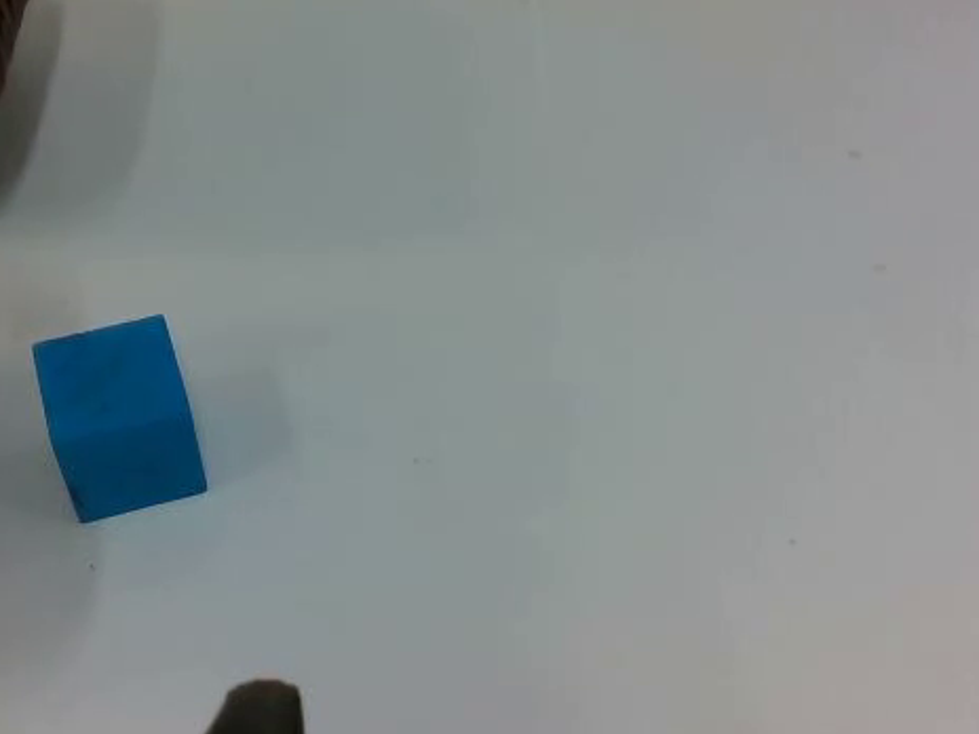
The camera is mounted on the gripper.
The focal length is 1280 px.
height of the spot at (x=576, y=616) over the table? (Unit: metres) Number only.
0.000
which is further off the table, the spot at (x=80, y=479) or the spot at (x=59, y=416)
spot at (x=59, y=416)
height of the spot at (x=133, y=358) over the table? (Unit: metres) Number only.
0.049
